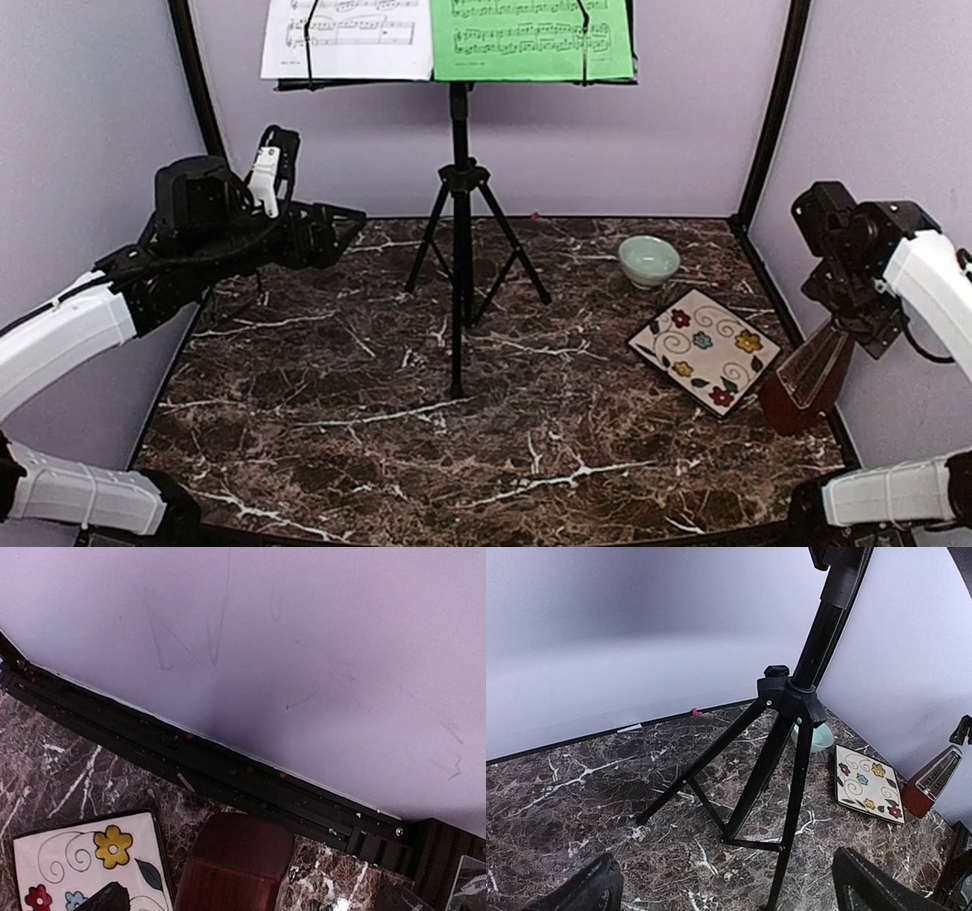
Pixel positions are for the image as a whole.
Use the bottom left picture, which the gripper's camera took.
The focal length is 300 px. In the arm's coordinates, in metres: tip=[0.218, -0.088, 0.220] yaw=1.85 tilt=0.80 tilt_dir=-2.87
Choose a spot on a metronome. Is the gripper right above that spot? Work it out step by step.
Metronome: pixel (234, 877)
Going straight down, the gripper lands at: (252, 899)
Gap right in the picture ~ -0.008 m
Gap up in the picture ~ 0.009 m
Picture right, in the arm's axes = (cos(yaw), sin(yaw)) = (cos(1.85), sin(1.85)) = (-0.276, 0.961)
Picture up, in the arm's axes = (-sin(yaw), cos(yaw)) = (-0.961, -0.276)
Move = gap right * picture right + gap up * picture up = -0.008 * (-0.276, 0.961) + 0.009 * (-0.961, -0.276) = (-0.006, -0.010) m
Target = tip + move = (0.218, -0.088) + (-0.006, -0.010) = (0.212, -0.098) m
Length of the move = sqrt((-0.006)**2 + (-0.010)**2) = 0.012 m
Lined up (within 0.02 m)? 0.012 < 0.02, so yes
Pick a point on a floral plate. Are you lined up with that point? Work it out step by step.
Floral plate: pixel (79, 856)
Going straight down, the gripper lands at: (252, 899)
Gap right in the picture ~ -0.195 m
Gap up in the picture ~ 0.006 m
Picture right, in the arm's axes = (cos(yaw), sin(yaw)) = (cos(1.85), sin(1.85)) = (-0.276, 0.961)
Picture up, in the arm's axes = (-sin(yaw), cos(yaw)) = (-0.961, -0.276)
Move = gap right * picture right + gap up * picture up = -0.195 * (-0.276, 0.961) + 0.006 * (-0.961, -0.276) = (0.048, -0.189) m
Target = tip + move = (0.218, -0.088) + (0.048, -0.189) = (0.266, -0.277) m
Length of the move = sqrt(0.048**2 + (-0.189)**2) = 0.195 m
Lined up (within 0.02 m)? 0.195 >= 0.02, so no
